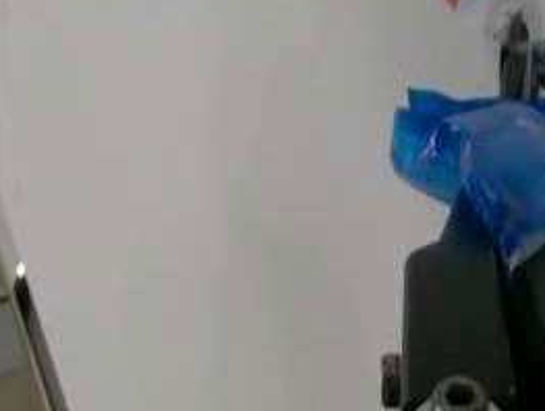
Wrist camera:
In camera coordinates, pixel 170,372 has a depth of 776 mm.
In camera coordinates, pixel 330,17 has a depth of 525 mm.
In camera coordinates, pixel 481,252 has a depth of 116 mm.
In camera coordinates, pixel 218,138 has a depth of 654 mm.
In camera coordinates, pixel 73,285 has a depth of 932 mm.
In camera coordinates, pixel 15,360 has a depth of 2415 mm.
